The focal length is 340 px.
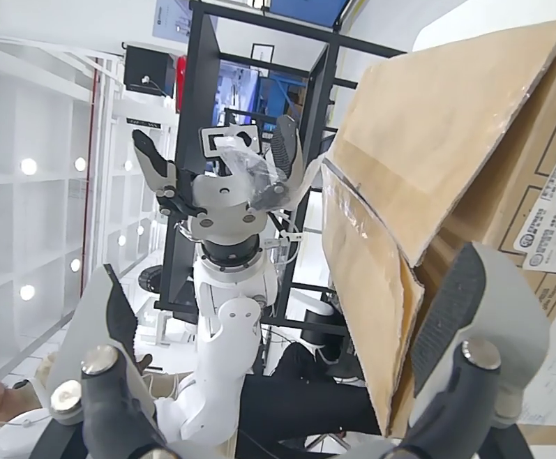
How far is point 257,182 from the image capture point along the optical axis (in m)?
0.31

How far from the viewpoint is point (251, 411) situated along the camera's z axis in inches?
33.85

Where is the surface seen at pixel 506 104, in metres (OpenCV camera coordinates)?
(0.101, -0.054, 0.140)

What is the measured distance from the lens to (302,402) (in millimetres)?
894

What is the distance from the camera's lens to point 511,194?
14.7 centimetres

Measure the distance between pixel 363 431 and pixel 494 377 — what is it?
1.03 metres

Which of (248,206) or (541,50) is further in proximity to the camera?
(248,206)

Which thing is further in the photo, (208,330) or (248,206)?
(208,330)

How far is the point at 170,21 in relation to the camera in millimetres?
3404

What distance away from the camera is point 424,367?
0.08m

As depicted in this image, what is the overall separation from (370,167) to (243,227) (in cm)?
13.1

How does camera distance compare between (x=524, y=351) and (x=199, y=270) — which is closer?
(x=524, y=351)

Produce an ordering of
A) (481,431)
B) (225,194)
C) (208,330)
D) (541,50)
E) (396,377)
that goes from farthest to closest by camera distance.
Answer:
(208,330) → (225,194) → (396,377) → (541,50) → (481,431)

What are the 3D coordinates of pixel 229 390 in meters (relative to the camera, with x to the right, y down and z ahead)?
(-0.069, 0.230, 0.483)

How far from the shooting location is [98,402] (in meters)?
0.07

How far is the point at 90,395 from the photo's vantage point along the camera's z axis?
70 millimetres

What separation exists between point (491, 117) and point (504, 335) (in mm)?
118

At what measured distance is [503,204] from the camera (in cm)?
15.0

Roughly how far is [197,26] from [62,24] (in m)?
3.67

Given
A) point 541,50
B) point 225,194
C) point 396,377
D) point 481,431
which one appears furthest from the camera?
point 225,194

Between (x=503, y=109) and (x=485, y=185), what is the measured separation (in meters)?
0.04

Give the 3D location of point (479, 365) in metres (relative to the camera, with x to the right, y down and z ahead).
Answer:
(0.040, 0.027, 0.064)

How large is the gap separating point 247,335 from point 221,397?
0.397ft
